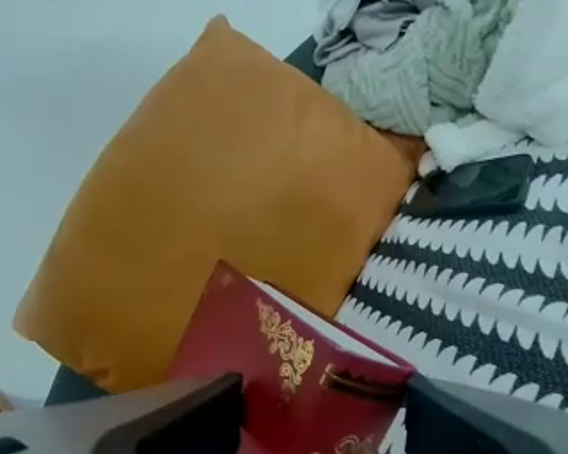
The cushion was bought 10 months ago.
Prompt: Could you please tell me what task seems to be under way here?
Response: Picking up or placing a book

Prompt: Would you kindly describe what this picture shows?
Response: A gripper is positioned around a red, gold-decorated object beside a mustard cushion on a black-and-white patterned surface, with soft fabrics bunched up nearby.

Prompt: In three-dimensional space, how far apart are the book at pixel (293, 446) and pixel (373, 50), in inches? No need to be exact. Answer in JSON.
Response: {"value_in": 18}

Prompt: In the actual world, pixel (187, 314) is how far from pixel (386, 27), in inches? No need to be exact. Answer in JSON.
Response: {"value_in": 18}

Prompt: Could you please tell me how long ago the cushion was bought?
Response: 10 months ago

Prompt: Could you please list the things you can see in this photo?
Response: There is a mustard-coloured cushion, a red book with gold decoration, a dark phone-like object, some bunched-up fabrics, a black-and-white patterned cloth and a gripper.

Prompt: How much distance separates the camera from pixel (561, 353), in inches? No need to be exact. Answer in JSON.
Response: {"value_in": 4}

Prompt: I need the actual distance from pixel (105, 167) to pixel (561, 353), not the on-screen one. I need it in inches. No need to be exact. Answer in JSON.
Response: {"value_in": 18}

